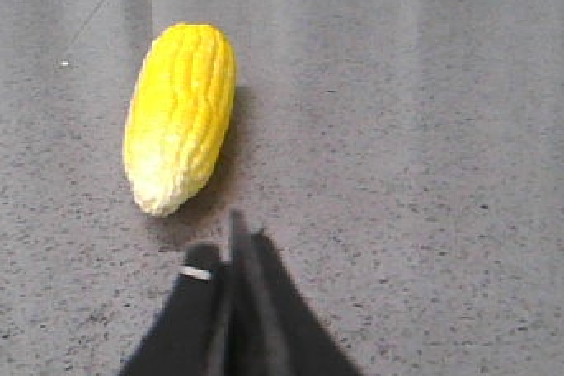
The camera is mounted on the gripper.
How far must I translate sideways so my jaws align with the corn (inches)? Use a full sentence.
The lateral offset of the corn from the gripper fingertips is 0.9 inches left.
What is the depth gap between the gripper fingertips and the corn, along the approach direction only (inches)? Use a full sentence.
The along-axis distance from the fingertips to the corn works out to 9.1 inches.
